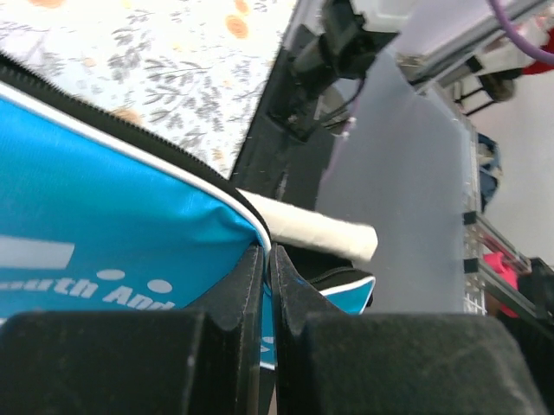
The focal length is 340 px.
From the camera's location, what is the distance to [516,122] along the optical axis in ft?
7.07

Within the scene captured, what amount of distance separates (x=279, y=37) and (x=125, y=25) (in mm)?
223

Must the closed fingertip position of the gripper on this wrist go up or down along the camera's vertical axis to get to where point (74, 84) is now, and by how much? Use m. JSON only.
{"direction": "up", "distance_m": 0.130}

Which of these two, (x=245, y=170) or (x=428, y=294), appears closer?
(x=245, y=170)

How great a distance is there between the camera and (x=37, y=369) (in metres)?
0.03

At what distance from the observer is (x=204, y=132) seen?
36.6 centimetres

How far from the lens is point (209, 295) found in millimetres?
90

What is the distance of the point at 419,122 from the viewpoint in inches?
27.08

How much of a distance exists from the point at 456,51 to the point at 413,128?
0.17 meters

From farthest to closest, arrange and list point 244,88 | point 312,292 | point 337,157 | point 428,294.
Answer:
point 428,294, point 337,157, point 244,88, point 312,292

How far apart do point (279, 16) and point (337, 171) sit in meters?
0.25

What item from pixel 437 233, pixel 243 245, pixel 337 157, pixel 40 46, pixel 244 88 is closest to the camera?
pixel 243 245

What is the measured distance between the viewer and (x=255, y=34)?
458 millimetres

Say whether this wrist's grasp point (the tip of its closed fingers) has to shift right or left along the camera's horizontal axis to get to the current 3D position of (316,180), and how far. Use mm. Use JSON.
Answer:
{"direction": "right", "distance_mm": 63}

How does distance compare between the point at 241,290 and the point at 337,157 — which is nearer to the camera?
the point at 241,290

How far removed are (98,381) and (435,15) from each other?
79.0cm

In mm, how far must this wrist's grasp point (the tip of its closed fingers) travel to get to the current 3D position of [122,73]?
272

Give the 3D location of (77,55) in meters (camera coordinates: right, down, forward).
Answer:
(-0.175, -0.141, 0.305)

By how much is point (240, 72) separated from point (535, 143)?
233.6 cm

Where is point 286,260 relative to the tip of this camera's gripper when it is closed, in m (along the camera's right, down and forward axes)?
(0.007, 0.000, -0.027)

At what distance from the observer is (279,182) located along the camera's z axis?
414 mm

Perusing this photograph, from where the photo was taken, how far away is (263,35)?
1.531 feet

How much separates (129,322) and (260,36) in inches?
19.55

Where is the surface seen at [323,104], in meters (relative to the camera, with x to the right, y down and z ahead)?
(0.079, -0.159, 0.506)

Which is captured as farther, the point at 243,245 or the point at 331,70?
the point at 331,70

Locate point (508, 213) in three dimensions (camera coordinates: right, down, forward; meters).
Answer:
(1.458, 0.020, 2.053)

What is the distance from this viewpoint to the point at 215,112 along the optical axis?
38.3 cm
